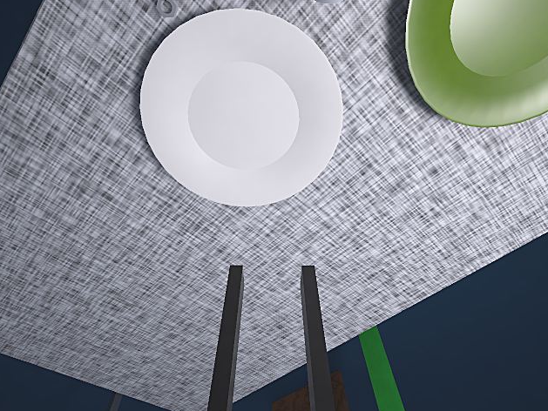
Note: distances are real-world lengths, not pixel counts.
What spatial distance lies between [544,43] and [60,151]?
52.5cm

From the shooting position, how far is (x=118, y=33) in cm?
30.1

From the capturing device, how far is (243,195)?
39.3 centimetres

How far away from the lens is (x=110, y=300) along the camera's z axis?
0.52m

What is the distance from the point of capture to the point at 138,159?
0.38m

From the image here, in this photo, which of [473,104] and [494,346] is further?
[494,346]

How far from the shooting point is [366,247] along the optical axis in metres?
0.47

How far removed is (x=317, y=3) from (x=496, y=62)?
0.630 feet

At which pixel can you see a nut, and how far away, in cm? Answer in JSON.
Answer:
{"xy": [163, 10], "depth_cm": 28.7}

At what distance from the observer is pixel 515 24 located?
0.992ft

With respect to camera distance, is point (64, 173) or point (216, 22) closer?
point (216, 22)

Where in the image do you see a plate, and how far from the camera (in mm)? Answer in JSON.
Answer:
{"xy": [241, 107], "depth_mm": 341}

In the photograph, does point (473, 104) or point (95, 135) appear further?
point (95, 135)

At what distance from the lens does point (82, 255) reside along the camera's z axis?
462mm

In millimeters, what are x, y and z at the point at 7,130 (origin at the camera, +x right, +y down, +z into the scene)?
(-294, -83, 352)

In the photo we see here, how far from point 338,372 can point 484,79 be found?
248.2 centimetres

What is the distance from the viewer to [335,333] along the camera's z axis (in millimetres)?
592

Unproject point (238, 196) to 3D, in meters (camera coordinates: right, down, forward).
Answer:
(-0.044, -0.011, 0.393)

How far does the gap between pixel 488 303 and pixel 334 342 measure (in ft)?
6.13
